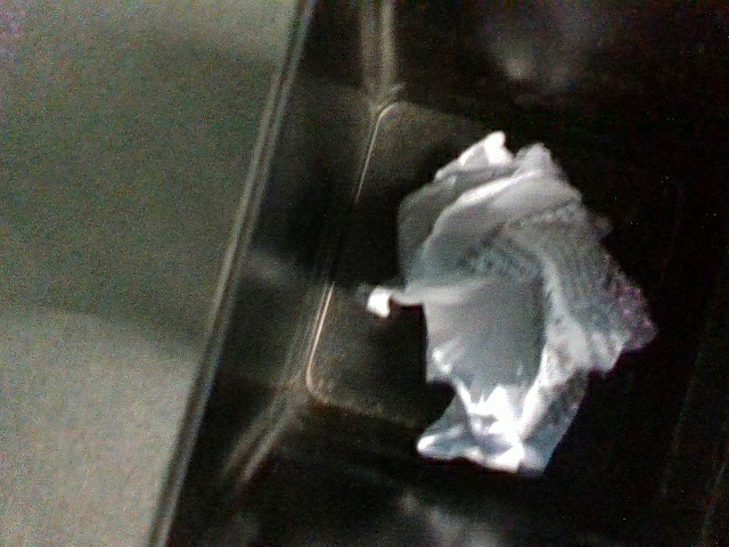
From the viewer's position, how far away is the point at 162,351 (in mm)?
204

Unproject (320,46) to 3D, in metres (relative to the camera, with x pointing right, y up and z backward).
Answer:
(-0.006, 0.028, -0.085)

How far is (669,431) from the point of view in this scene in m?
0.169

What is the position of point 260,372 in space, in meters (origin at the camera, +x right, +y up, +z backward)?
(-0.018, -0.016, -0.116)

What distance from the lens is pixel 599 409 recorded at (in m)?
0.196

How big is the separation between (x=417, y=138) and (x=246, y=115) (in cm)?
5.0

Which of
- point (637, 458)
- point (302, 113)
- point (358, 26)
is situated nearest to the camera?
point (302, 113)

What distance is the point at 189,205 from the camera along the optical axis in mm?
203

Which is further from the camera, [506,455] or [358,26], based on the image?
[506,455]

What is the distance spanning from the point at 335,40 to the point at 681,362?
0.411ft

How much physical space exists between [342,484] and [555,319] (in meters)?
0.054

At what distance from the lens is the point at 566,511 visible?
0.159m

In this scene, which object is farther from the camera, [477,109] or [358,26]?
[477,109]

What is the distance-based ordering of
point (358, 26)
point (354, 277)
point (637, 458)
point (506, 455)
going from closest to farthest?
point (358, 26)
point (506, 455)
point (637, 458)
point (354, 277)

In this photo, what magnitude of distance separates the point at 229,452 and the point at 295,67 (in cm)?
5.9

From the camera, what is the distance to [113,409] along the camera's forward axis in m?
0.204

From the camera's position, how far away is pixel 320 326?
0.201 m

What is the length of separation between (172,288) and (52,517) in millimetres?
76

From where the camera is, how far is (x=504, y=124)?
195mm

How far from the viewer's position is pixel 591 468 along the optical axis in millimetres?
196

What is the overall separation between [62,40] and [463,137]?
12.0 centimetres

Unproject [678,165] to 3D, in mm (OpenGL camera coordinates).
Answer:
(83, 29, -186)

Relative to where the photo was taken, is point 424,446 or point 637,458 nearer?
point 424,446
